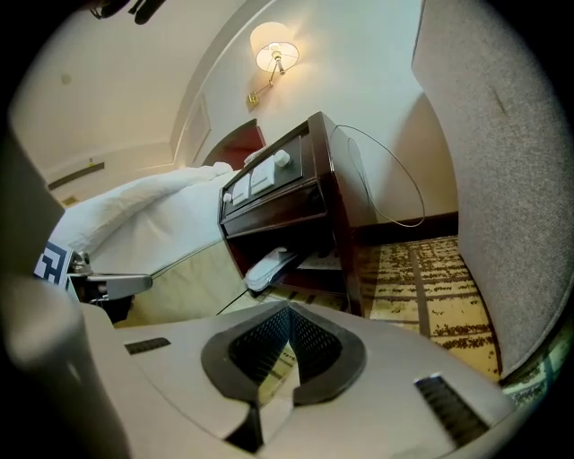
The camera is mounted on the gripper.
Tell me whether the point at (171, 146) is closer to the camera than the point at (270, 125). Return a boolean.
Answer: false
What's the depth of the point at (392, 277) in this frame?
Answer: about 39.3 centimetres
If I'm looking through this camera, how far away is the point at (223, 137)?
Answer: about 107.9 centimetres
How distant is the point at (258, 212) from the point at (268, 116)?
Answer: about 84.2 centimetres
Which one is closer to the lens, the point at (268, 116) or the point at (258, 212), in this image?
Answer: the point at (258, 212)
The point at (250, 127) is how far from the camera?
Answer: about 85.2 centimetres
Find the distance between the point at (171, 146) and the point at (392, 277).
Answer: about 408.0 centimetres
